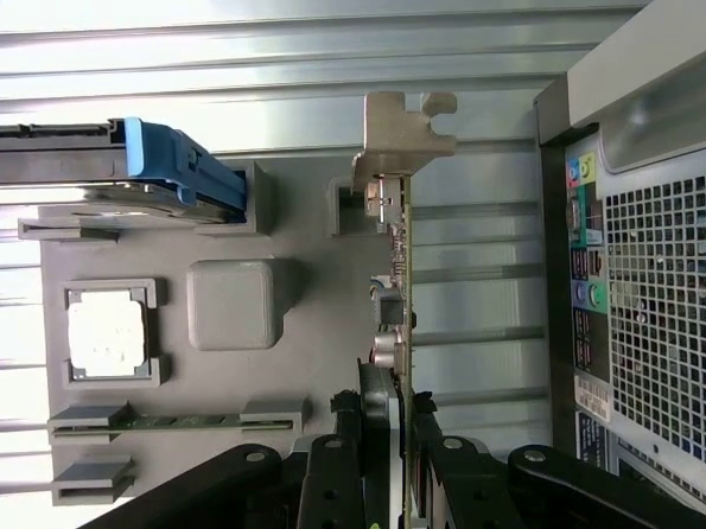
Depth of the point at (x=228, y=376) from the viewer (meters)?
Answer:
Approximately 0.289m
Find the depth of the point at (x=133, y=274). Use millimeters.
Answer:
Approximately 286mm
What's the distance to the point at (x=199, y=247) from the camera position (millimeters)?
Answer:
Approximately 287mm
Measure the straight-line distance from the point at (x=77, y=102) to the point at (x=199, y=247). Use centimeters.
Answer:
Approximately 12.1cm
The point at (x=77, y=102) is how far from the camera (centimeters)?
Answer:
Approximately 29.3cm
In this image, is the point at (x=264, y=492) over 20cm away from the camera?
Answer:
No
